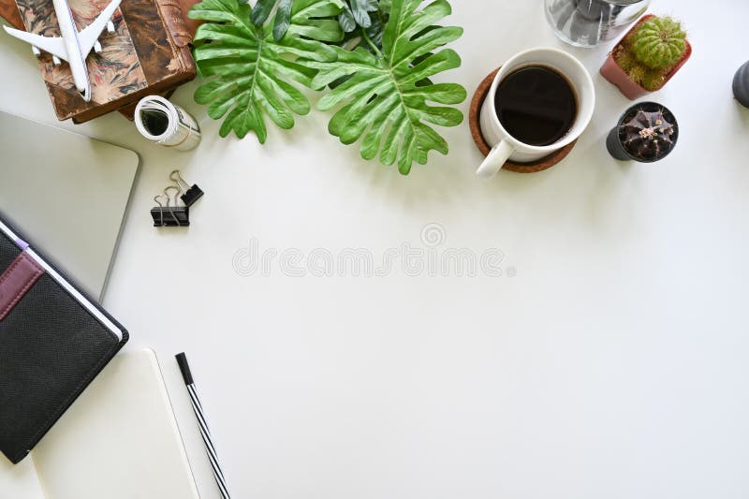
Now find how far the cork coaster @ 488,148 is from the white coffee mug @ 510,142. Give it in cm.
6.5 cm.
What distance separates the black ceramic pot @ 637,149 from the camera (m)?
0.482 m.
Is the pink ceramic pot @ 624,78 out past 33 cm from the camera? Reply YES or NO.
YES.
